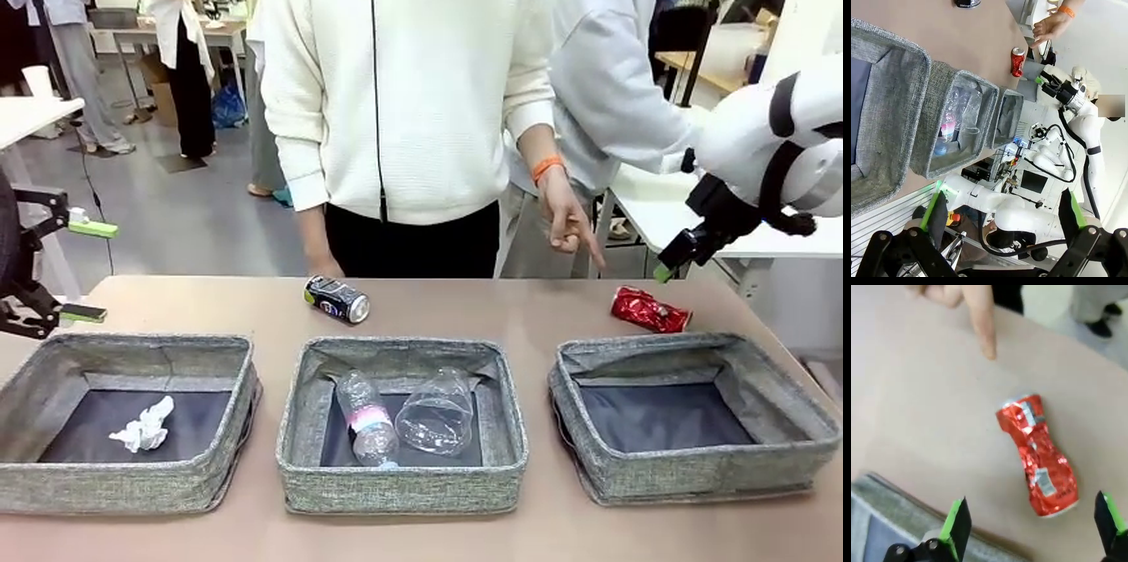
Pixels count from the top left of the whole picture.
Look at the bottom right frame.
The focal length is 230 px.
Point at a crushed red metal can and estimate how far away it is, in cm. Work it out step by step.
Location: (1038, 463)
Opposite edges: (1017, 400), (1061, 511)
Size in pixels = √((1061 - 1017)² + (511 - 400)²) = 119 px
Physical size ≈ 11.7 cm
Depth = focal length · physical size / size in pixels = 230 · 11.7 / 119 = 22.6 cm
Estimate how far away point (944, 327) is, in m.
0.262
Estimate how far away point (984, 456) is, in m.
0.266
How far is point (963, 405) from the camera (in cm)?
26.5
